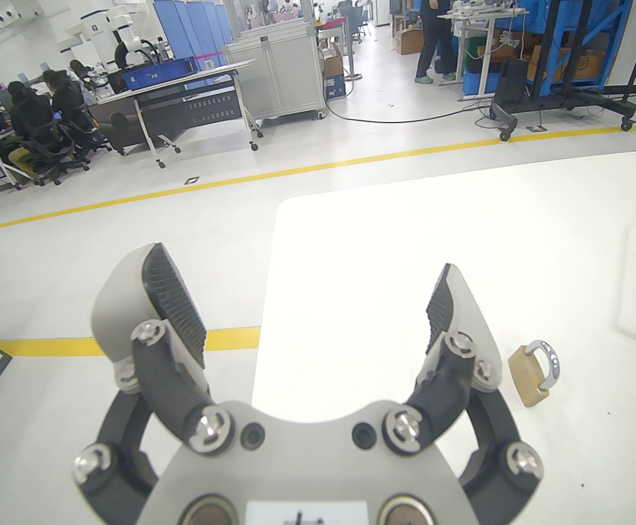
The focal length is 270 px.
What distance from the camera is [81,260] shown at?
5.891 feet

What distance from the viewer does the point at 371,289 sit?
34.6cm

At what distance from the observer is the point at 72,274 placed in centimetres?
169.7

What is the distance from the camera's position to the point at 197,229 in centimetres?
181.7

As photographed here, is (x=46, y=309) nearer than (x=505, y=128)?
Yes

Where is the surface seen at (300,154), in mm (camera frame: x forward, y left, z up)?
(2377, 156, 986)

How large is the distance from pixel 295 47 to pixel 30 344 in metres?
3.12

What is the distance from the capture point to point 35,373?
1.17 metres

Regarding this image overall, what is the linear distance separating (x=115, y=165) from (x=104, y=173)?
0.607ft

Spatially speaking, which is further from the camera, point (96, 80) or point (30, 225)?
point (96, 80)

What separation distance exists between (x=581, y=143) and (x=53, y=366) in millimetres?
3499

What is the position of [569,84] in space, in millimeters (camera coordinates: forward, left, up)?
(1890, -2004, 1410)

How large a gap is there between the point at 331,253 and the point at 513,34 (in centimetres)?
320.9

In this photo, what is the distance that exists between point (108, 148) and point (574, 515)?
17.002 ft

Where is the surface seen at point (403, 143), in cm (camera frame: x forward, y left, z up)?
(219.1, -72.4, 100.6)

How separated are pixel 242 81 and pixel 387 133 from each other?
1657 mm

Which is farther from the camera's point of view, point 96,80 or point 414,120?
point 96,80

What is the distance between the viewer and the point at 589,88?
1.95m

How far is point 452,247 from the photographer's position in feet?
1.22

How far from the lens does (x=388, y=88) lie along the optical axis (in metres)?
3.28

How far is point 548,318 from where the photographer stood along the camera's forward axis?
28.2 centimetres

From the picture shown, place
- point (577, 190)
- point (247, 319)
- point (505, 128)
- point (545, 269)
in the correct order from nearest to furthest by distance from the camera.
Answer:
point (545, 269)
point (577, 190)
point (247, 319)
point (505, 128)

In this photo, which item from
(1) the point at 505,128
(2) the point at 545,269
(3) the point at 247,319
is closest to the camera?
(2) the point at 545,269
